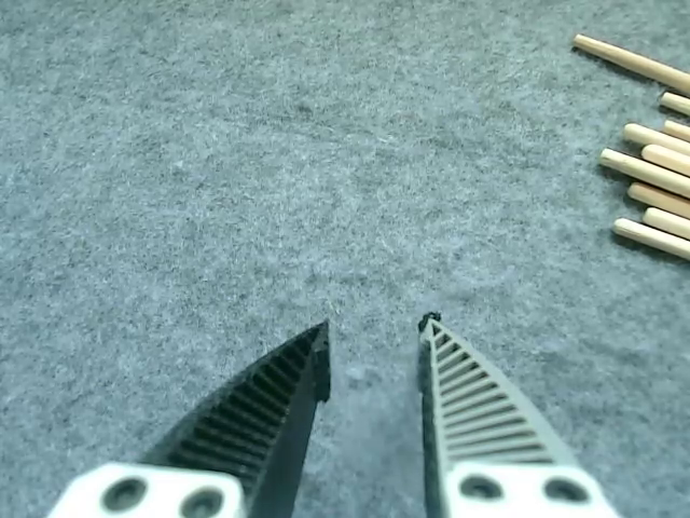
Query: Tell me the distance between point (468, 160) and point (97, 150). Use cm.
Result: 16.9 cm
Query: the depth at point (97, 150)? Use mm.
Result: 229 mm
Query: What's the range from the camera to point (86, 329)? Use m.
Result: 0.192 m
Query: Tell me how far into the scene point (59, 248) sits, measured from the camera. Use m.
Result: 0.211 m
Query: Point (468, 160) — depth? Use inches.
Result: 7.4 in
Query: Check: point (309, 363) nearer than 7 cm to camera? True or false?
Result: false
